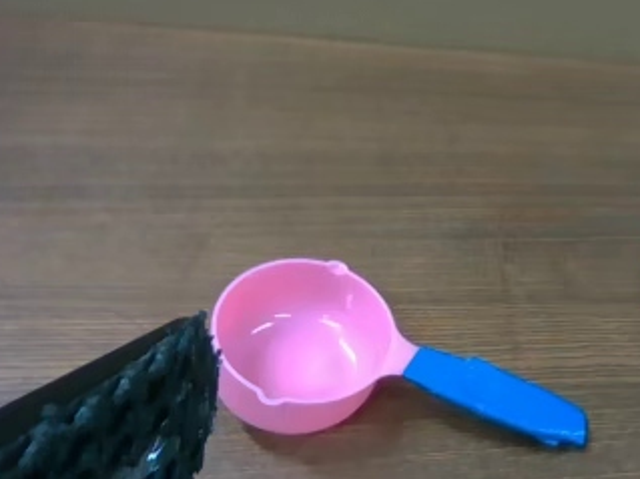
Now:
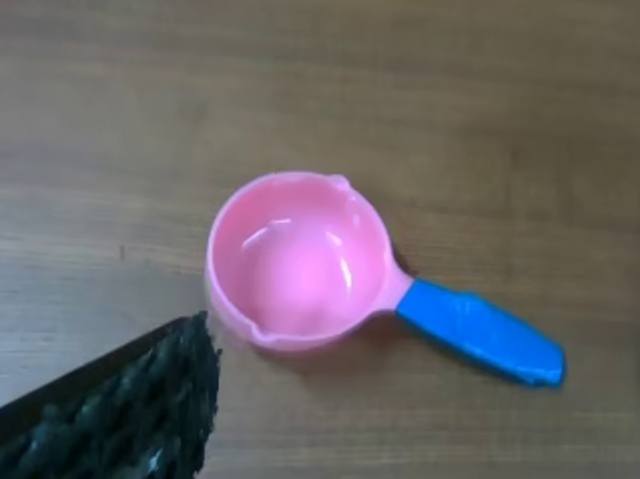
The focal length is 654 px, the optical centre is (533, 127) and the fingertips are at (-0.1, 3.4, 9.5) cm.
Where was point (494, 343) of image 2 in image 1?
[507, 405]
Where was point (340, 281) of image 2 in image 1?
[344, 361]
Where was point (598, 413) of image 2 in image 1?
[631, 472]
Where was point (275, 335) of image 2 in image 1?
[282, 399]
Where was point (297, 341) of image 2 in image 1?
[305, 408]
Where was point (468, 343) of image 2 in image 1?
[480, 404]
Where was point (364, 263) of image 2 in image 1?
[366, 341]
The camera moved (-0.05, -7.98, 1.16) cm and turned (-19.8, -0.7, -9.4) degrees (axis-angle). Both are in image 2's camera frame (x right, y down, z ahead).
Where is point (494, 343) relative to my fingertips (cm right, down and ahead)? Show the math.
Same point in image 1: (507, 405)
Lens distortion: small
Without the rotation = (507, 405) rotated by (19.8, 0.7, 9.4) degrees = (493, 158)
Parallax in y = 158 - 343 = -185 px
Pixels from centre = 158 - 127 = 31 px
Depth = (focal length * move down - pixels from centre * move ahead) / parallax = (654 * (-7.98) - 31 * 1.16) / (-185) = (-5218.92 - 35.96) / (-185) = -5254.88 / (-185) = 28.4 cm
Right of the camera = (x - centre x) * depth / focal length = (494 - 533) * 28.4 / 654 = -1.7 cm
Down from the camera = (y - centre y) * depth / focal length = (343 - 127) * 28.4 / 654 = 9.4 cm
From the fingertips = (right, down, depth) - fingertips = (-1.7, 9.4, 28.4) - (-0.1, 3.4, 9.5) = (-1.6, 6.0, 18.9) cm
Between the fingers? no
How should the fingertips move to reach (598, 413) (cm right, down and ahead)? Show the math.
Same point in image 1: (631, 472)
Lens distortion: small
Without the rotation = (631, 472) rotated by (19.8, 0.7, 9.4) degrees = (594, 230)
Parallax in y = 230 - 413 = -183 px
Pixels from centre = 230 - 127 = 103 px
Depth = (focal length * move down - pixels from centre * move ahead) / parallax = (654 * (-7.98) - 103 * 1.16) / (-183) = (-5218.92 - 119.48) / (-183) = -5338.4 / (-183) = 29.2 cm
Right of the camera = (x - centre x) * depth / focal length = (598 - 533) * 29.2 / 654 = 2.9 cm
Down from the camera = (y - centre y) * depth / focal length = (413 - 127) * 29.2 / 654 = 12.8 cm
From the fingertips = (right, down, depth) - fingertips = (2.9, 12.8, 29.2) - (-0.1, 3.4, 9.5) = (3.0, 9.4, 19.7) cm
Between the fingers? no
